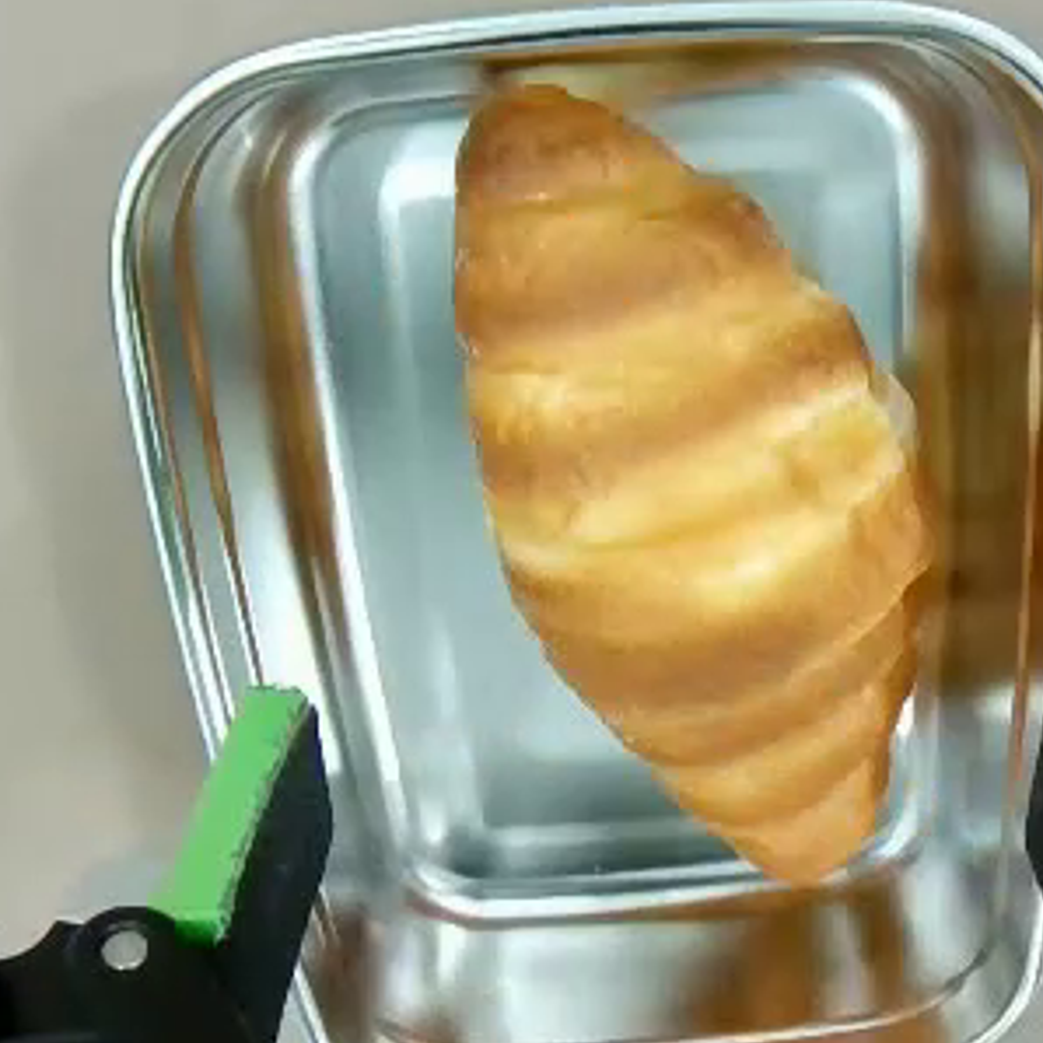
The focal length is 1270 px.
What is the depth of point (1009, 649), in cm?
19.6
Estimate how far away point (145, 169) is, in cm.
14.4
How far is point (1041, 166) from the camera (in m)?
0.165
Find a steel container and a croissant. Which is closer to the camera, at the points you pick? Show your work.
Steel container: pixel (614, 26), depth ≈ 14.7 cm
Croissant: pixel (687, 477), depth ≈ 17.2 cm
Comparison: 14.7 < 17.2
Closer to the camera: steel container
